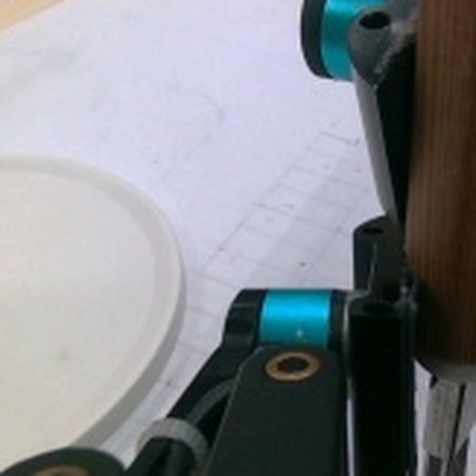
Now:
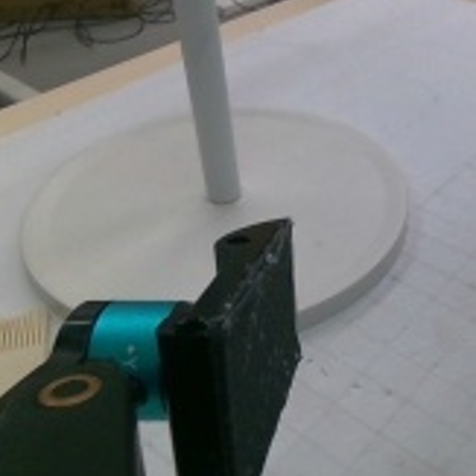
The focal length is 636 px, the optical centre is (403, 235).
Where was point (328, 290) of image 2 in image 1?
[78, 427]
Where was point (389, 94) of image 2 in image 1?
[164, 114]
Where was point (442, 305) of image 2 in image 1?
hidden
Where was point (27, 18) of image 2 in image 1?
out of view
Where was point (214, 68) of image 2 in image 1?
out of view
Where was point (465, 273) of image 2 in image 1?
hidden
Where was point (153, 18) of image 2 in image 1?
out of view
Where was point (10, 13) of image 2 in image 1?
out of view
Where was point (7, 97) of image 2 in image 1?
out of view
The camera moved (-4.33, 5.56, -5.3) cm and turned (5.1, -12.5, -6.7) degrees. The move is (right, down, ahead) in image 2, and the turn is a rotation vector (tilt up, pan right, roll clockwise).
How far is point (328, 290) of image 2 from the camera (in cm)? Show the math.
In image 1: (78, 427)
Lens distortion: small
Without the rotation = (78, 427) rotated by (-5.1, 12.5, 6.7) degrees = (210, 442)
Parallax in y = 442 - 290 = 152 px
Pixels from centre = 442 - 235 = 207 px
Depth = (focal length * move down - pixels from centre * move ahead) / parallax = (636 * 5.56 - 207 * (-5.3)) / 152 = (3536.16 - (-1097.1)) / 152 = 4633.26 / 152 = 30.5 cm
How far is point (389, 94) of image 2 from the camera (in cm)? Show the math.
In image 1: (164, 114)
Lens distortion: small
Without the rotation = (164, 114) rotated by (-5.1, 12.5, 6.7) degrees = (326, 159)
Parallax in y = 159 - 94 = 65 px
Pixels from centre = 159 - 235 = -76 px
Depth = (focal length * move down - pixels from centre * move ahead) / parallax = (636 * 5.56 - (-76) * (-5.3)) / 65 = (3536.16 - 402.8) / 65 = 3133.36 / 65 = 48.2 cm
